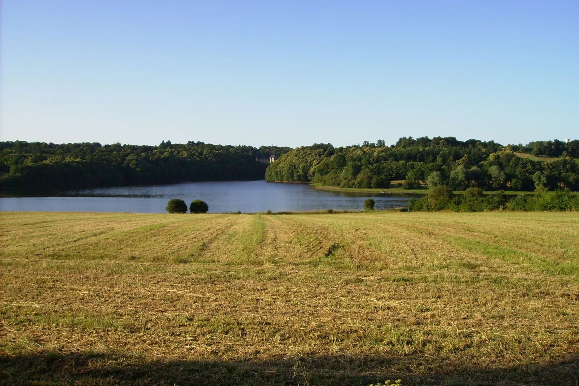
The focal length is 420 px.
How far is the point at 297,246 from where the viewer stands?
12.7m

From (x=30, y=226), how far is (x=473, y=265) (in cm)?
1752

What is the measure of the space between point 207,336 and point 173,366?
2.95 ft

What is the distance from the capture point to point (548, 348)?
513 cm

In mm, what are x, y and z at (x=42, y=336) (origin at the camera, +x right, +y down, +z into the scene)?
(-3205, 1856, 5488)

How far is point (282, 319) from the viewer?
20.1 feet

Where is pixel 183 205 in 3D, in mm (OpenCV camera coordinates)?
(-9699, 1140, 38844)

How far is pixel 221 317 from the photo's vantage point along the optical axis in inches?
245

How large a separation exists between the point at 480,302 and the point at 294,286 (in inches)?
128

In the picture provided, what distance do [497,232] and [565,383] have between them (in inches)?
465

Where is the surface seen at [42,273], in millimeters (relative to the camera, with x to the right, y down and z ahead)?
(-5267, 1710, 9031)

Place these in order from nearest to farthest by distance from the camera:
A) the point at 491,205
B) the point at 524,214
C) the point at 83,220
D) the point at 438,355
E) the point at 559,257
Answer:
the point at 438,355
the point at 559,257
the point at 83,220
the point at 524,214
the point at 491,205

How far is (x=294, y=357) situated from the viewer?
4.86 metres

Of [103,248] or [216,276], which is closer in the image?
[216,276]

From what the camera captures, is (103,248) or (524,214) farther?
(524,214)

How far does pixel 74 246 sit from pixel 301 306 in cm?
873

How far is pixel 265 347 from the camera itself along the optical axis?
202 inches

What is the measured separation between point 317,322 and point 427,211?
35.7 meters

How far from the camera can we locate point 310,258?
11.1m

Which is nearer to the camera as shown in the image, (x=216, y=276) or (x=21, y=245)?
(x=216, y=276)

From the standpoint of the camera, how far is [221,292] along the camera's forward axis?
765 centimetres

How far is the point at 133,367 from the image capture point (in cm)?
457

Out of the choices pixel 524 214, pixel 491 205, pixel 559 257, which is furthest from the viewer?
pixel 491 205
